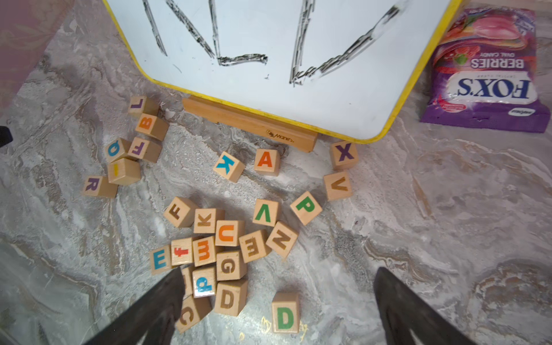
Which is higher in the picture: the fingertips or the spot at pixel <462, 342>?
The fingertips.
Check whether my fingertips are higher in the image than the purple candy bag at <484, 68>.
No.
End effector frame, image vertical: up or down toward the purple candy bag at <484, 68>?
Up.
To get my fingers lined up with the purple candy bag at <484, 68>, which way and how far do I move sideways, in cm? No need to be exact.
Right 25 cm.
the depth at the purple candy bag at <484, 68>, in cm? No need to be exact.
24 cm.
